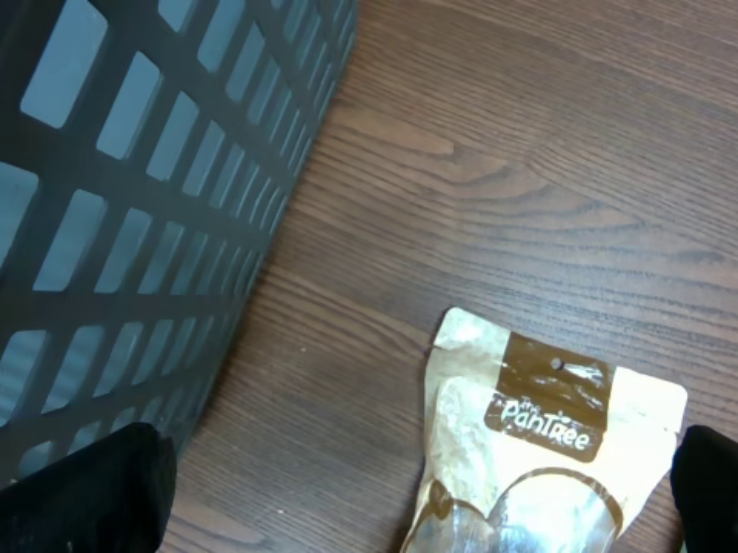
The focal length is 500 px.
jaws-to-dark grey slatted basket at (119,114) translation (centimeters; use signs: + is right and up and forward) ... [-7.1, 5.5, 5.8]
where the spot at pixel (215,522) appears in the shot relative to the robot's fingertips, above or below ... below
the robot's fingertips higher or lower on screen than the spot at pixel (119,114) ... lower
